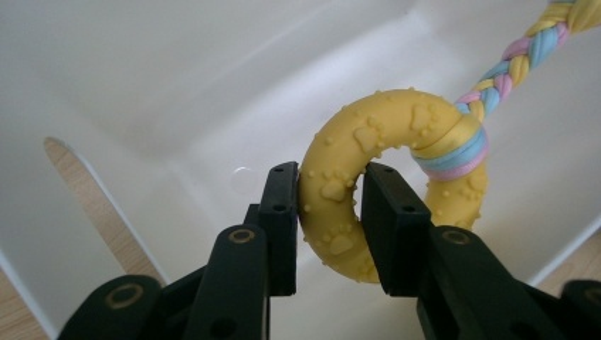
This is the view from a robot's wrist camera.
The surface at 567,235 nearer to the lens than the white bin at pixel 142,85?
no

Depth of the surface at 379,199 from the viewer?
approximately 3.4 in

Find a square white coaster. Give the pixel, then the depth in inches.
not in this picture

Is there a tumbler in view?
no

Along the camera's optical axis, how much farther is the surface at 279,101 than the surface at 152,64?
approximately 1.7 in

